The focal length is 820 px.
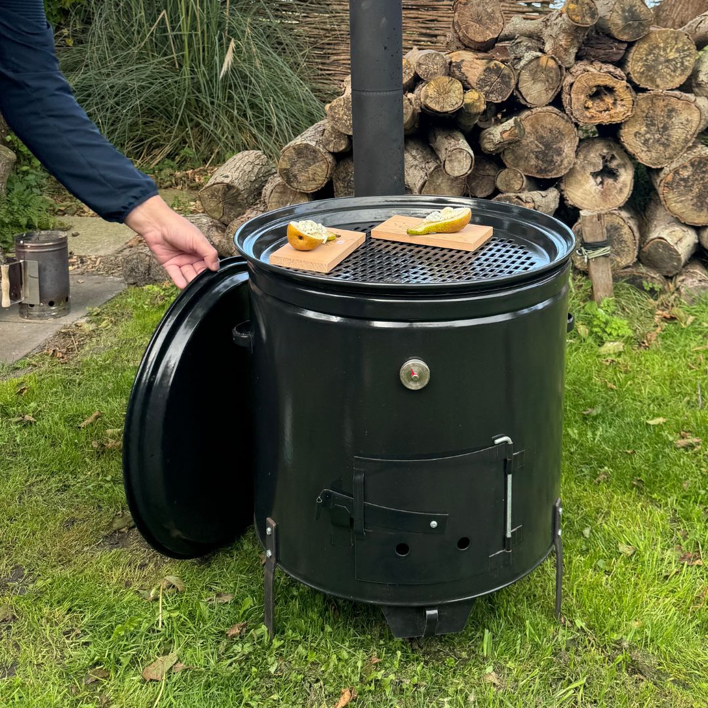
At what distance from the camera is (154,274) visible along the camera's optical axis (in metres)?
5.51

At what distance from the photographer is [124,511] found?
3178mm

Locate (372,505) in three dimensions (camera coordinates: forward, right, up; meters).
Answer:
(2.17, 0.05, -0.40)

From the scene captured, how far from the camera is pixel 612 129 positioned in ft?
16.7

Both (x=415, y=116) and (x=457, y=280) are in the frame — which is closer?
(x=457, y=280)

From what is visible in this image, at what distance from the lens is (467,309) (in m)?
2.01

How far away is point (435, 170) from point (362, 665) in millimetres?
3245

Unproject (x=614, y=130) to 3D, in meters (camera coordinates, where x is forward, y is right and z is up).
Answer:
(5.07, 1.62, 1.39)

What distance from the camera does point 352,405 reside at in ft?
6.94

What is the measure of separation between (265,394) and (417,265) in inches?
22.4

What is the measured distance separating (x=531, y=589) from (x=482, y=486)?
75cm

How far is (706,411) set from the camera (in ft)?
12.5

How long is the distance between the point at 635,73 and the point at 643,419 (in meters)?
2.24

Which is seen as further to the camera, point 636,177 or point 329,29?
point 329,29

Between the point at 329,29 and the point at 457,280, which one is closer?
the point at 457,280

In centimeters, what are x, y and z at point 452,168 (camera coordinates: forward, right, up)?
(479, 57, 109)

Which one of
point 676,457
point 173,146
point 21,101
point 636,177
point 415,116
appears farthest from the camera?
point 173,146

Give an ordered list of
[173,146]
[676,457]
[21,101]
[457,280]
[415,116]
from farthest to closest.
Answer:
[173,146], [415,116], [676,457], [21,101], [457,280]

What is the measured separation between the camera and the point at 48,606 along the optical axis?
2668mm

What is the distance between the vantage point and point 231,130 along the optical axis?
7391 millimetres

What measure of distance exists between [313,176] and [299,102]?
2.79 meters

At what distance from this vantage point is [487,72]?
15.8ft

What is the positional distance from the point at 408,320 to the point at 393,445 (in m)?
0.34
